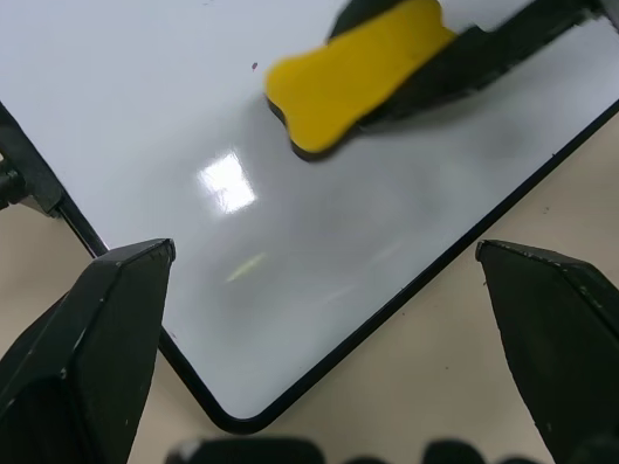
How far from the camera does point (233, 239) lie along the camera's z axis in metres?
0.16

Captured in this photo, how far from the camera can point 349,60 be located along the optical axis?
0.16 meters

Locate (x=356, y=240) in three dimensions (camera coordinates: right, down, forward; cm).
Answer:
(1.7, 0.3, 17.1)

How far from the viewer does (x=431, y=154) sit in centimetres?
18.5

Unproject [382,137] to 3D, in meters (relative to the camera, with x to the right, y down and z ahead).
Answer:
(0.028, -0.037, 0.181)

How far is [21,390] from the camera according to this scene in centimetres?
5.6

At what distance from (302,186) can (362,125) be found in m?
0.03

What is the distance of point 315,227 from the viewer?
0.17m

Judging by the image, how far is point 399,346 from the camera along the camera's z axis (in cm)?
16.6

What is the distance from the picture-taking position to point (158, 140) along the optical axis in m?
0.16

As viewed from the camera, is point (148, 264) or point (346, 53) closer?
point (148, 264)

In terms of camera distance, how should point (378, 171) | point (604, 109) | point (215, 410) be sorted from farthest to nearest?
point (604, 109), point (378, 171), point (215, 410)

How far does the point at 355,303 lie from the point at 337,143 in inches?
2.37

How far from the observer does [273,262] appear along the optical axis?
0.530 feet

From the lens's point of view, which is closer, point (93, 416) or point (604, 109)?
point (93, 416)

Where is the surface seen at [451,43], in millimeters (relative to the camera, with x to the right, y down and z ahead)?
(44, -58, 142)

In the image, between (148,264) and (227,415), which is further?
(227,415)

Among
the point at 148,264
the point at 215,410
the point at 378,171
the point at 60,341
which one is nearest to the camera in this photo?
the point at 60,341

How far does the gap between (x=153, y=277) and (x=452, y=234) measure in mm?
124

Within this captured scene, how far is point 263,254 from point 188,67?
0.07m

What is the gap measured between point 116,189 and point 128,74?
42mm

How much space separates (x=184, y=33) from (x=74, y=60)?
0.04m

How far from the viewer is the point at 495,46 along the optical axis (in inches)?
5.38
